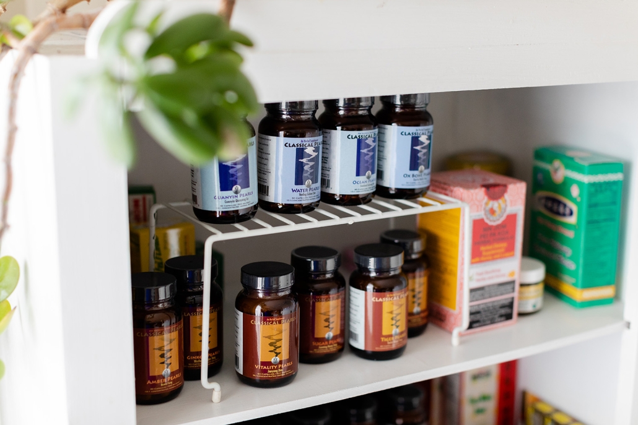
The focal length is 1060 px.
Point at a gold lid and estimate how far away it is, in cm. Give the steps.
Position in the image: (480, 162)
Edges: (445, 160), (511, 164)
Size in pixels = sqrt((511 - 445)^2 + (164 - 160)^2) = 66 px
Physical size: about 6.4 cm
Distance = focal length * physical size / size in pixels = 1060 * 6.4 / 66 = 102.8 cm
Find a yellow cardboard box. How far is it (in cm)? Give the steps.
Position in the image: (163, 244)
Edges: (131, 253), (194, 234)
Size in pixels = sqrt((194 - 131)^2 + (253 - 234)^2) = 66 px
Physical size: about 5.4 cm
Distance = focal length * physical size / size in pixels = 1060 * 5.4 / 66 = 86.7 cm
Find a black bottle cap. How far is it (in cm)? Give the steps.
Position in the image: (189, 270)
Edges: (164, 267), (217, 272)
Size in pixels = sqrt((217 - 164)^2 + (272 - 267)^2) = 53 px
Physical size: about 4.0 cm
Distance = focal length * physical size / size in pixels = 1060 * 4.0 / 53 = 80.0 cm
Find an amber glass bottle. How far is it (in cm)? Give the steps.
Position in the image: (156, 338)
Edges: (153, 271), (158, 401)
Size in pixels = sqrt((158 - 153)^2 + (401 - 271)^2) = 130 px
Physical size: about 9.3 cm
Distance = focal length * physical size / size in pixels = 1060 * 9.3 / 130 = 75.8 cm
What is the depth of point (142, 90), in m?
0.56
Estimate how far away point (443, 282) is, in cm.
90.8
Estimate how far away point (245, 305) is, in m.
0.79
